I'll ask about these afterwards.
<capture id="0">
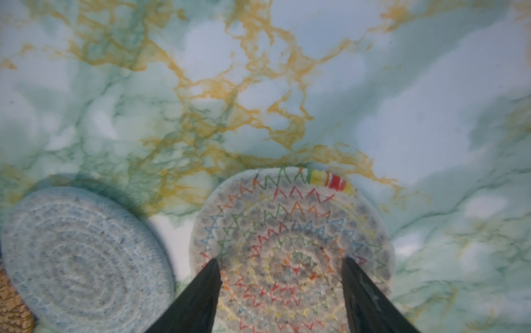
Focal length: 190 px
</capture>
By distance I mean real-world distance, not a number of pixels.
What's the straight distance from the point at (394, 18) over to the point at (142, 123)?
125 millimeters

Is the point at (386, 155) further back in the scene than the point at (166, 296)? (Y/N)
N

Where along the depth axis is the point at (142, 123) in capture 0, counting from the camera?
95 millimeters

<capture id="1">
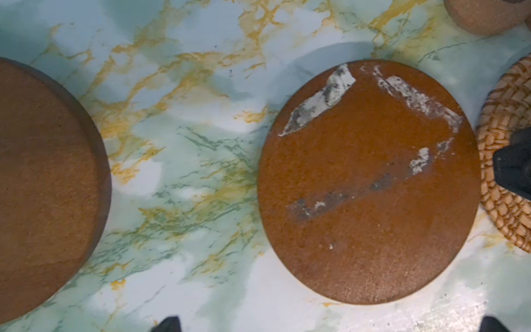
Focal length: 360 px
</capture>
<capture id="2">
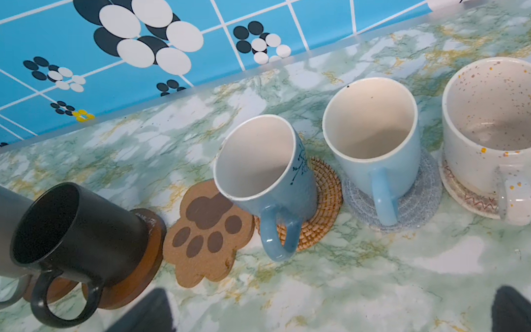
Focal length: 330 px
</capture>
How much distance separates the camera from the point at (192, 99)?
575 millimeters

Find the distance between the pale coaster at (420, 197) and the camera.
319 millimeters

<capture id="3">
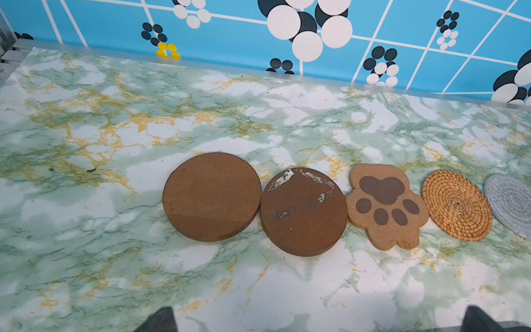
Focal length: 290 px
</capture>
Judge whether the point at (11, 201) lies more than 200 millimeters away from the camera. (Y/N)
Y

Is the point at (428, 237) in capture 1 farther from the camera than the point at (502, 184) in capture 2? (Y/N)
N

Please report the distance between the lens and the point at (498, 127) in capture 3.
487 millimeters

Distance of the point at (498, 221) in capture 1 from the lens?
172 millimeters

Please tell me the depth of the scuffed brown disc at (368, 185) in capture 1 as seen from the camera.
169 millimeters

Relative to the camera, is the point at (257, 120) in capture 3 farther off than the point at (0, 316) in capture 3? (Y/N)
Y

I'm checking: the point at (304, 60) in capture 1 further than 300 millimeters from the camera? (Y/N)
N

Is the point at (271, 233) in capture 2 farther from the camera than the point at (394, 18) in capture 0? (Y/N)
Y

